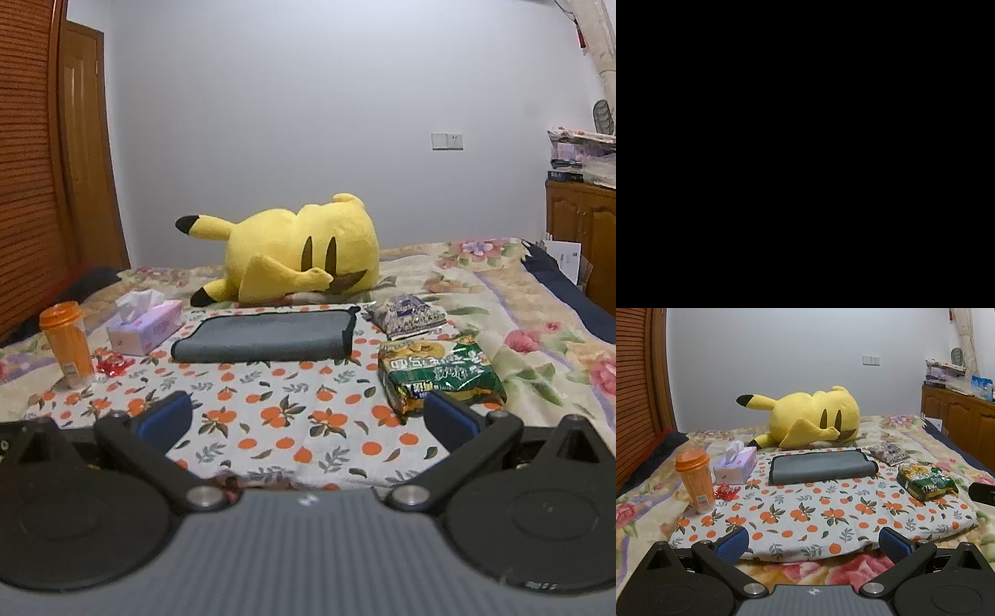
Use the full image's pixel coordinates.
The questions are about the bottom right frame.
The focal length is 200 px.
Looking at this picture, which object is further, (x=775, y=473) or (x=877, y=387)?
(x=877, y=387)

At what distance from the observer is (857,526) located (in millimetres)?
363

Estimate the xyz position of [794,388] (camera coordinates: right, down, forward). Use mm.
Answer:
(-103, -674, 1769)

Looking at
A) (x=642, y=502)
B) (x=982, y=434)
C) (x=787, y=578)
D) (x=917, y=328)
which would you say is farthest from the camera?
(x=917, y=328)

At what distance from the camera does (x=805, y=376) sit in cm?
172.8

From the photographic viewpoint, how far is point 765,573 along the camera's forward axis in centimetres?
29.8

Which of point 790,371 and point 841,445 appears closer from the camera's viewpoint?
point 841,445

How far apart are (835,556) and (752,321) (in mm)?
1938

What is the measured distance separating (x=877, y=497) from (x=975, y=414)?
1.342 m

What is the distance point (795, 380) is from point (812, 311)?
2.344 feet

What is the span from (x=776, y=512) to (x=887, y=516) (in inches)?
9.17

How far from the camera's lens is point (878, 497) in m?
0.443

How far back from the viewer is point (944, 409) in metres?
1.474

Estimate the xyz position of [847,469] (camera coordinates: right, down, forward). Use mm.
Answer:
(115, 19, 546)

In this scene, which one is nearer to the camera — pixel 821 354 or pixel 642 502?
pixel 642 502

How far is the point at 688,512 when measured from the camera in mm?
421

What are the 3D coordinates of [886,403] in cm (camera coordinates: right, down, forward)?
(80.2, -60.4, 185.7)

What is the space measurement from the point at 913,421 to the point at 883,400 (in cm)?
84.4

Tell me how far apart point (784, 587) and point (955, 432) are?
6.045ft

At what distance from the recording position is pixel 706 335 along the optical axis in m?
1.466

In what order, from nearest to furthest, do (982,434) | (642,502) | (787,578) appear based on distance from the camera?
(787,578), (642,502), (982,434)

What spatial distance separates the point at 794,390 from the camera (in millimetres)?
1774

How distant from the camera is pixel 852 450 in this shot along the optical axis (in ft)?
2.327
